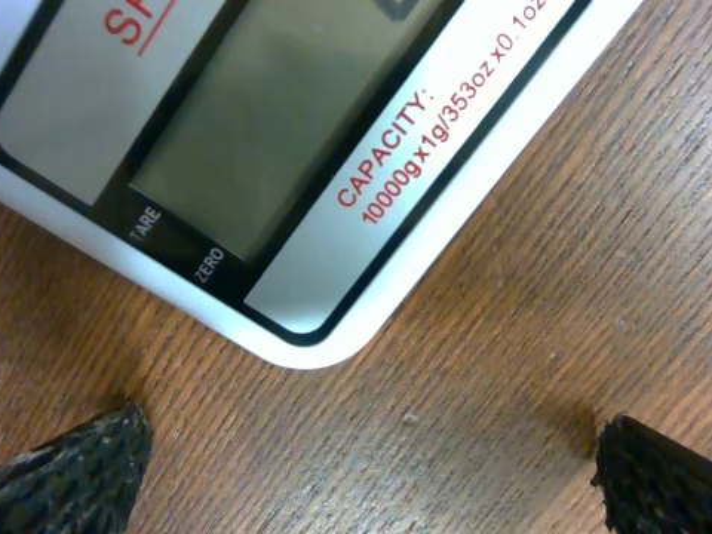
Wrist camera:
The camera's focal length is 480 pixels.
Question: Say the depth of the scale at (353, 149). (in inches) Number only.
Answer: 2.8

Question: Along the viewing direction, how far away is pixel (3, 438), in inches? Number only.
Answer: 4.1

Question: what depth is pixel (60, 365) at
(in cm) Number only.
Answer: 9.9

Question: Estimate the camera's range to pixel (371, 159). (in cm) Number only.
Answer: 7.0

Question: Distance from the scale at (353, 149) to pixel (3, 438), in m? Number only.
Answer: 0.096

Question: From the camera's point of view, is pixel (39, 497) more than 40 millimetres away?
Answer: yes

